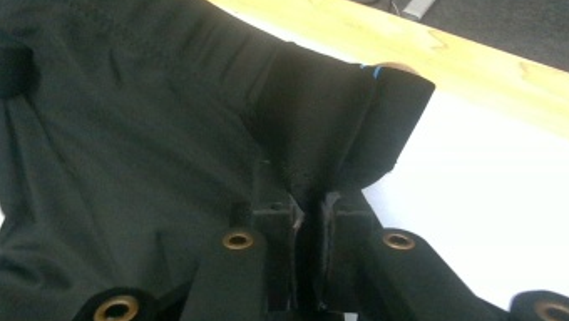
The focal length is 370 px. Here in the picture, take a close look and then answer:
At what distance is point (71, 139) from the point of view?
0.140m

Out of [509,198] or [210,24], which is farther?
[509,198]

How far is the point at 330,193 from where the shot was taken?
0.089 metres

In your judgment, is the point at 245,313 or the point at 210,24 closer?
the point at 245,313

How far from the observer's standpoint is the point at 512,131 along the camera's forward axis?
26.1 centimetres

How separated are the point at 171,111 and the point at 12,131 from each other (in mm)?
69

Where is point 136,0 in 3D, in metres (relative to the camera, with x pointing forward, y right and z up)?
(0.140, -0.059, 0.063)

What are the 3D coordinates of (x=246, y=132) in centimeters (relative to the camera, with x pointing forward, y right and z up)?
(13.3, -1.4, 1.0)

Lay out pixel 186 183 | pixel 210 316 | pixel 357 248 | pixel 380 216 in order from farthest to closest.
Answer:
1. pixel 380 216
2. pixel 186 183
3. pixel 357 248
4. pixel 210 316

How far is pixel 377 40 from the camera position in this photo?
344 mm

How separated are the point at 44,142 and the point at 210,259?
11.6 centimetres

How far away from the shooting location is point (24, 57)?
131mm

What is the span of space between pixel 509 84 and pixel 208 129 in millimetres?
286

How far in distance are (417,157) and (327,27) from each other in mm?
174

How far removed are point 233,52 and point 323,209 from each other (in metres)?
0.083

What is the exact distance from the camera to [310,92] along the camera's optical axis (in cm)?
9.9

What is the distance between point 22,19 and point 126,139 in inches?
2.41

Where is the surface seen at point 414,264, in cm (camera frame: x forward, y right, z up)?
(6.4, 2.2, -1.8)

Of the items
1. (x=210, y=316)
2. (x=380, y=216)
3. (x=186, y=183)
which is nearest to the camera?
(x=210, y=316)

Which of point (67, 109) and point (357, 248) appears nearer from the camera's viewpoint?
point (357, 248)

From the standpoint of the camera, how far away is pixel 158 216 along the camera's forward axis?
129mm

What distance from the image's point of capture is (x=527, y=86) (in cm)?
31.4

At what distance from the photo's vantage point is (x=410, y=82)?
0.101m
